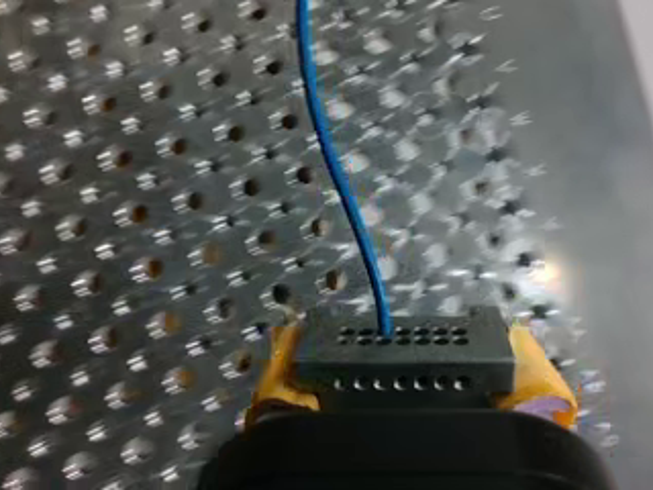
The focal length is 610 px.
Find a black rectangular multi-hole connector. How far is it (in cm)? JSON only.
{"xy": [441, 364], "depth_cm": 10.9}
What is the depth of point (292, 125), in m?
0.219
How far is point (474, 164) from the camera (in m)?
0.224
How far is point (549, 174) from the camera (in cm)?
22.6
